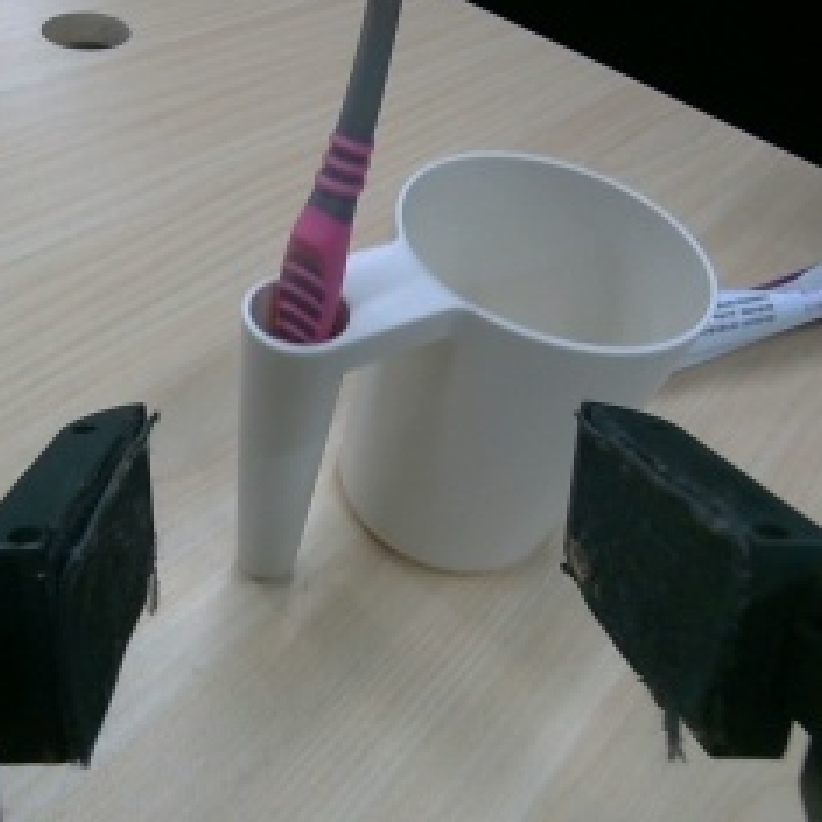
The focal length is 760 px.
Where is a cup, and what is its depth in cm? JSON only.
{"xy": [533, 299], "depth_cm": 22.5}
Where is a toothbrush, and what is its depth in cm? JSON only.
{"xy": [313, 278], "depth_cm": 14.1}
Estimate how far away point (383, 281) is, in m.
0.159
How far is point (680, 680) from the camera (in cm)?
7.8
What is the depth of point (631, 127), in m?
0.435
